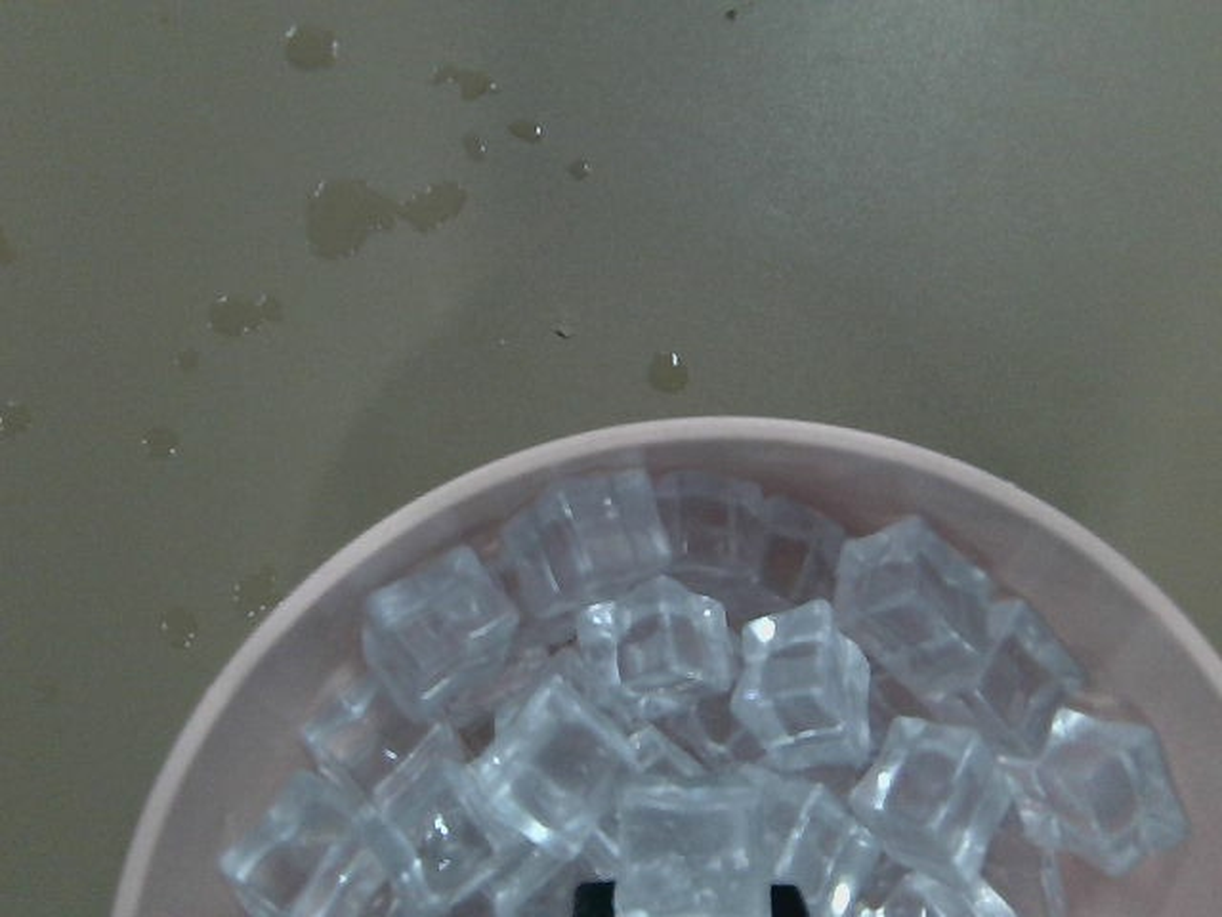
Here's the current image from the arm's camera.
Turn this picture through a full turn: is the bowl seen at (1135,640) then on the right or left of it?
A: right
B: left
A
From the middle of the image, which direction, left or right, should a sideways sweep go so that it reaches the border having never met the bowl seen at (1135,640)?
A: left
B: right
A
